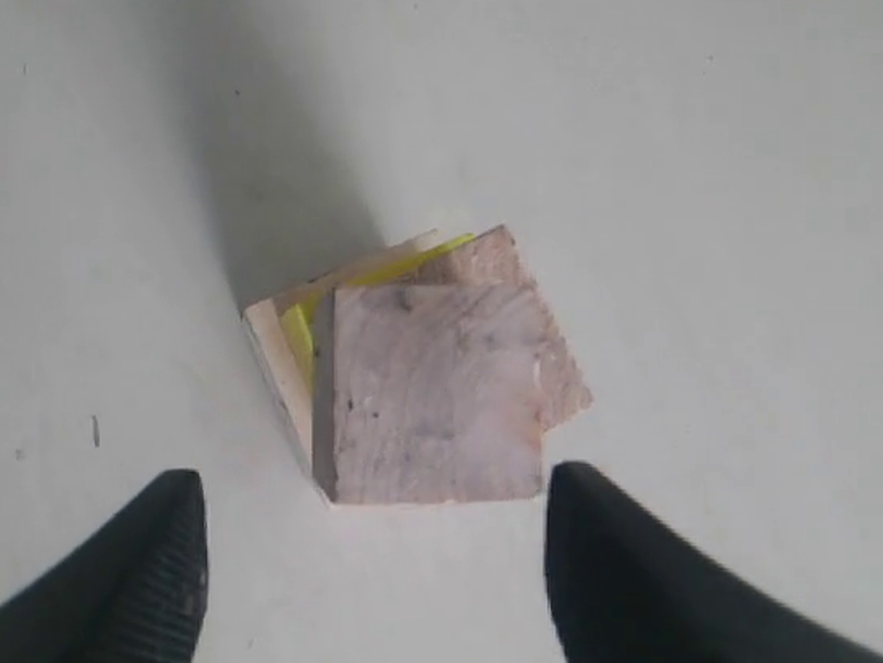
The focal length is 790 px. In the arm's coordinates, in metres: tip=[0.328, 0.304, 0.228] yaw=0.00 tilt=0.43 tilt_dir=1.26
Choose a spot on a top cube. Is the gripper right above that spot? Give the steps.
Top cube: pixel (434, 392)
Spot straight below the gripper: (358, 499)
Gap right in the picture ≈ 0.014 m
Gap up in the picture ≈ 0.019 m
Picture right, in the arm's axes = (cos(yaw), sin(yaw)) = (cos(0.00), sin(0.00)) = (1.000, 0.000)
Picture up, in the arm's axes = (-sin(yaw), cos(yaw)) = (0.000, 1.000)
Move = gap right · picture right + gap up · picture up = 0.014 · (1.000, 0.000) + 0.019 · (0.000, 1.000) = (0.014, 0.019) m
New position = tip + move = (0.328, 0.304) + (0.014, 0.019) = (0.342, 0.323) m
Length of the move = √(0.014² + 0.019²) = 0.024 m
Lined up (within 0.02 m)? 0.024 ≥ 0.02, so no
